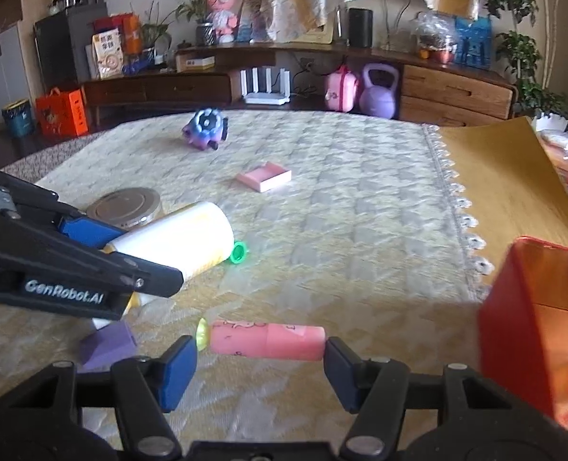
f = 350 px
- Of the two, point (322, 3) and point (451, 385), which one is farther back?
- Point (322, 3).
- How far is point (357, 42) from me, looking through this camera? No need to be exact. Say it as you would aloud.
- One hundred sixty centimetres.
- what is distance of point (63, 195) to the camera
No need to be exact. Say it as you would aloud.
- Thirty-six centimetres.
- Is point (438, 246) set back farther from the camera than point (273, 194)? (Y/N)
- N.
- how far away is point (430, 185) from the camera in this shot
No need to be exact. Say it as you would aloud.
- Thirty-seven centimetres.
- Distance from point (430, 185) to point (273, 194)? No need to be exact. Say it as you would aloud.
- Eighteen centimetres.
